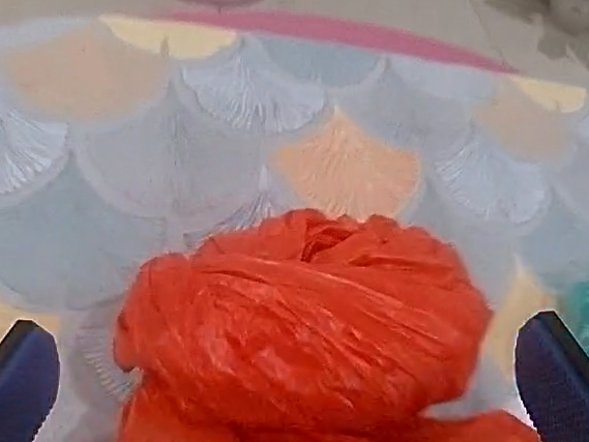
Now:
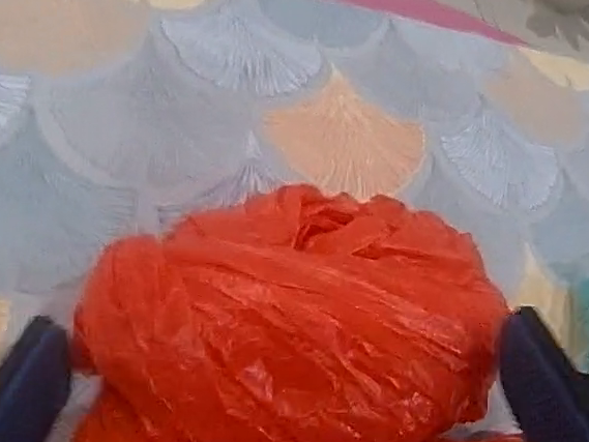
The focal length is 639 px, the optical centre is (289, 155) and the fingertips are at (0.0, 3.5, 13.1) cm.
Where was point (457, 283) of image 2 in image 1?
[437, 283]
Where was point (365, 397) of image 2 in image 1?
[355, 373]
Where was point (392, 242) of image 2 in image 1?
[382, 252]
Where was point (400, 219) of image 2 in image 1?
[390, 234]
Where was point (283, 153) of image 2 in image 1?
[292, 183]
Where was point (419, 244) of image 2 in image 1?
[405, 253]
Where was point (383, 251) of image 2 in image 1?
[374, 259]
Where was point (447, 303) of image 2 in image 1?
[427, 299]
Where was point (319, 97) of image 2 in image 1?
[323, 133]
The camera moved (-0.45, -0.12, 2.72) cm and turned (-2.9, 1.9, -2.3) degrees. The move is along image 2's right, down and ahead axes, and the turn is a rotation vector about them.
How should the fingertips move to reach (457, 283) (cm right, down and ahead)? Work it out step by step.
Same point in image 1: (437, 283)
Lens distortion: small
Without the rotation = (437, 283) rotated by (2.9, -1.9, 2.3) degrees = (409, 254)
Parallax in x = 409 - 457 = -48 px
Pixels from centre = 409 - 289 = 120 px
Depth = (focal length * move right - pixels from centre * move ahead) / parallax = (639 * (-0.45) - 120 * 2.72) / (-48) = (-287.55 - 326.4) / (-48) = -613.95 / (-48) = 12.8 cm
Right of the camera: about 3.5 cm
Down from the camera: about 2.7 cm
Offset = (right, down, depth) - fingertips = (3.5, 2.7, 12.8) - (0.0, 3.5, 13.1) = (3.5, -0.8, -0.3) cm
Between the fingers? maybe
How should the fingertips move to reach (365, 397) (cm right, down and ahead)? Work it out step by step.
Same point in image 1: (355, 373)
Lens distortion: large, but it mostly cancels out here
Without the rotation = (355, 373) rotated by (2.9, -1.9, 2.3) degrees = (325, 339)
Parallax in y = 339 - 397 = -58 px
Pixels from centre = 339 - 155 = 184 px
Depth = (focal length * move down - pixels from centre * move ahead) / parallax = (639 * (-0.12) - 184 * 2.72) / (-58) = (-76.68 - 500.48) / (-58) = -577.16 / (-58) = 10.0 cm
Right of the camera: about 1.3 cm
Down from the camera: about 4.0 cm
Offset = (right, down, depth) - fingertips = (1.3, 4.0, 10.0) - (0.0, 3.5, 13.1) = (1.3, 0.5, -3.1) cm
Between the fingers? maybe
